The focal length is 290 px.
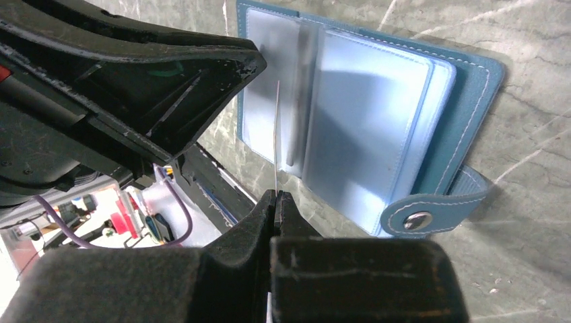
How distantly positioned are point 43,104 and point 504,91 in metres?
0.179

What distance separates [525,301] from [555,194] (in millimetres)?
53

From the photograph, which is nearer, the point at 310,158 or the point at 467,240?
the point at 467,240

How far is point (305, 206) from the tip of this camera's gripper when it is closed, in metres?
0.077

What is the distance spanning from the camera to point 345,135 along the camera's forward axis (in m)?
0.151

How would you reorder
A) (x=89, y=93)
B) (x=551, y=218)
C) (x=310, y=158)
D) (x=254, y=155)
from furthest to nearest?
(x=254, y=155) > (x=310, y=158) > (x=89, y=93) > (x=551, y=218)

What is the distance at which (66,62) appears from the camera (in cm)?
12.2

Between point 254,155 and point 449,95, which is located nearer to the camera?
point 449,95

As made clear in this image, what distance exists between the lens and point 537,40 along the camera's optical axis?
88mm

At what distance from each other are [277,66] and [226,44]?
0.103 feet

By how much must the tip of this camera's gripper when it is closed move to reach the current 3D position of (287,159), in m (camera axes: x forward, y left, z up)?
(0.045, -0.004, 0.019)

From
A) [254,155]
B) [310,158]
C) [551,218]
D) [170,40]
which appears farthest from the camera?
[254,155]

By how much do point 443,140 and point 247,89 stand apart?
5.19 inches

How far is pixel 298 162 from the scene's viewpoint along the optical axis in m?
0.192

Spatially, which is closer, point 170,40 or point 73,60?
point 73,60

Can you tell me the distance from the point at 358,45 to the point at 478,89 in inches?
2.00

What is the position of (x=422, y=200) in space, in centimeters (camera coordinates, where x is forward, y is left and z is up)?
(9.6, -4.4, -1.3)

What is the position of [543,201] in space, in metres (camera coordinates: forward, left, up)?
(0.103, -0.090, -0.015)

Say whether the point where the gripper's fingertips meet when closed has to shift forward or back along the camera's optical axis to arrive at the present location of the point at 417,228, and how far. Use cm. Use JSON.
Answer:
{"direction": "back", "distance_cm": 4.4}

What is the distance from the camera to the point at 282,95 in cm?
17.9

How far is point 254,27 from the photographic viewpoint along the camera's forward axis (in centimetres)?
17.9

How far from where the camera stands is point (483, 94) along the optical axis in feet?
0.335

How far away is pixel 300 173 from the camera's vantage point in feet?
0.649

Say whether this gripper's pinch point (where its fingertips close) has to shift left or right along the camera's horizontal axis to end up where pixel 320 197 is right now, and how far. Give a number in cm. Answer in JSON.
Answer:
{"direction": "right", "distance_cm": 2.5}

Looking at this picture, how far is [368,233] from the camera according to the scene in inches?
6.44

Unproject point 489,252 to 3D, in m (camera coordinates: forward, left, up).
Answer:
(0.125, -0.086, -0.040)

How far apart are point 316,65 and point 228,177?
0.639 ft
